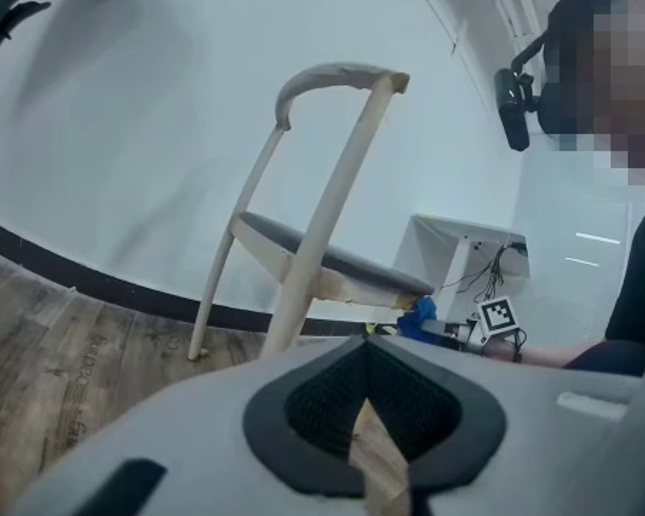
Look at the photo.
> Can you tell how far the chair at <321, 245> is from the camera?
9in
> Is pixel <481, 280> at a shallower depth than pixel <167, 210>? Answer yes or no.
No
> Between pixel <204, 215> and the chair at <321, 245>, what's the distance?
22in
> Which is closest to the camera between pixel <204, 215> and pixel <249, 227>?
Pixel <249, 227>
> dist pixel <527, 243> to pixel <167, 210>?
55in
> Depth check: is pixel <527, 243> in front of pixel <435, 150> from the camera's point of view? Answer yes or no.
Yes
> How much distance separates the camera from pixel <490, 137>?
59in
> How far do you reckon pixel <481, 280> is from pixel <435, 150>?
35in
